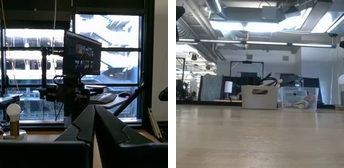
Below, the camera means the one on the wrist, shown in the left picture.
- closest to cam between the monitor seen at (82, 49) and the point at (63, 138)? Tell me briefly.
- The point at (63, 138) is in front.
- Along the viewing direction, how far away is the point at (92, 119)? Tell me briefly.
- I'd estimate 8 centimetres.
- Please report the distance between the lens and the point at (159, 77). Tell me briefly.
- About 314 centimetres from the camera.
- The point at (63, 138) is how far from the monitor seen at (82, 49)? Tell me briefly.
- 141 centimetres
